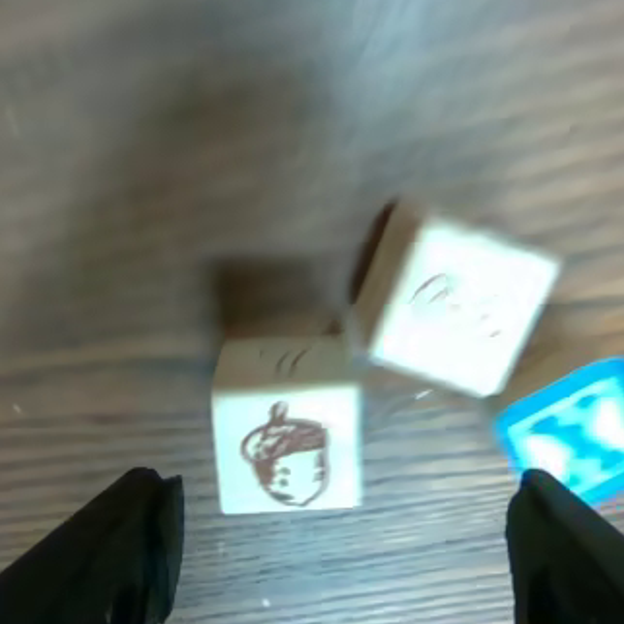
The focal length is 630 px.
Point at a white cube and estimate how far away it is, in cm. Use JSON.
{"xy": [285, 378], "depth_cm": 13.7}
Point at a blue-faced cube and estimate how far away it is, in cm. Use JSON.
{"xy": [578, 433], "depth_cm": 13.5}
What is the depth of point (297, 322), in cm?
15.7
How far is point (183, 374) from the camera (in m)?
0.159
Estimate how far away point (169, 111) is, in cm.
14.1
